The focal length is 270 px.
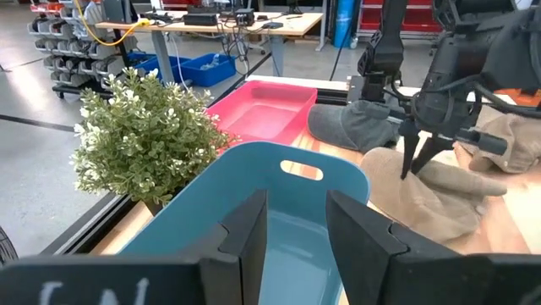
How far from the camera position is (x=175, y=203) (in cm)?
29.0

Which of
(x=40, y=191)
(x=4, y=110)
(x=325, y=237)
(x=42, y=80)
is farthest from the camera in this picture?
(x=42, y=80)

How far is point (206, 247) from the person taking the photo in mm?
63

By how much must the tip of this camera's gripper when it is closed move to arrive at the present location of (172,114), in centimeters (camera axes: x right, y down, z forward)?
(-12.0, -6.4, 19.0)

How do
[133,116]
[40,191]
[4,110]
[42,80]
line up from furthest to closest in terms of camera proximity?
[42,80] → [4,110] → [40,191] → [133,116]

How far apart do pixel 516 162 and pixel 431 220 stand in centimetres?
24.3

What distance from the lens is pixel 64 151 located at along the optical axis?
2.289 m

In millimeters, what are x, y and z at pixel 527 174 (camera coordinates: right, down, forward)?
(460, 33, 490)

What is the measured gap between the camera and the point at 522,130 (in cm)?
49.7

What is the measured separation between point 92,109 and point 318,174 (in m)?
0.360

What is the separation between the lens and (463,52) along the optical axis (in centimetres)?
32.6

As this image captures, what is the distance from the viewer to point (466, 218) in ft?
1.313

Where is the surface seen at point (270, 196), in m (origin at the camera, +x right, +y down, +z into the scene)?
(-0.003, 0.061, 0.415)

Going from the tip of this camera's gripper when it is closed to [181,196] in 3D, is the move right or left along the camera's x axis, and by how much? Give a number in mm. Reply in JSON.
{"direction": "left", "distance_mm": 109}

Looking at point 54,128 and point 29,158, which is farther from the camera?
point 54,128

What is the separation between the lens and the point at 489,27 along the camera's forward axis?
0.990ft

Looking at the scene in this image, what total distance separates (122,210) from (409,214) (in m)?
0.443

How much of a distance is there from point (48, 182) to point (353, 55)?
4028 mm

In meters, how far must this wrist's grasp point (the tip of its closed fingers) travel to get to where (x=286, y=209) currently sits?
0.311

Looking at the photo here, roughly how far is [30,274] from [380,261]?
0.206ft

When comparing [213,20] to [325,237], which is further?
[213,20]

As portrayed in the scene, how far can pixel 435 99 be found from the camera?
352mm

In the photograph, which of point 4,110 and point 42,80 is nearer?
point 4,110

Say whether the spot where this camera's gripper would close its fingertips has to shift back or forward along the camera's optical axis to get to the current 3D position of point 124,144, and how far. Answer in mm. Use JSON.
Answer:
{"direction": "forward", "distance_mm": 175}

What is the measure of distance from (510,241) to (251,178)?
0.371 metres

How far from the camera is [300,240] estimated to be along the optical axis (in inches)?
15.16

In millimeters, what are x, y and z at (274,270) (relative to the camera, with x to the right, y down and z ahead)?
(2, 146, 348)
